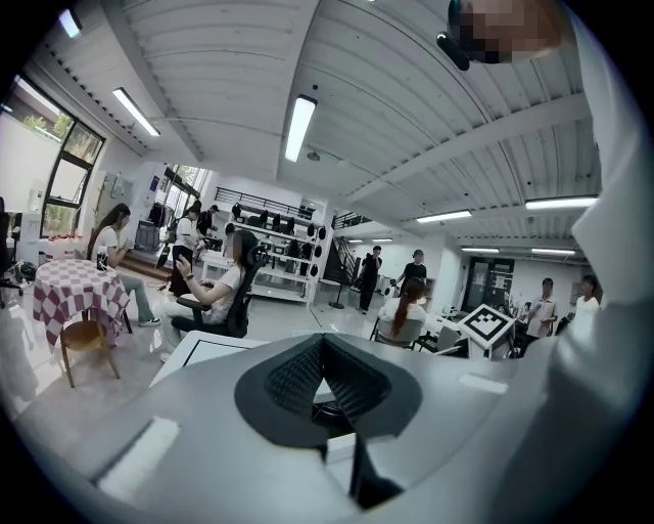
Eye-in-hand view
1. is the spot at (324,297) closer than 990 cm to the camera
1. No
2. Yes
2
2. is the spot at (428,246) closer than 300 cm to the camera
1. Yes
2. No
2
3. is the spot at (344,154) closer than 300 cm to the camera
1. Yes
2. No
1
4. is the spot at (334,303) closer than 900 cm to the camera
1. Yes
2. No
1
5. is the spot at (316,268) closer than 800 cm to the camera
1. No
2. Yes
2
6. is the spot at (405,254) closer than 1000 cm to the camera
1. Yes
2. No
1
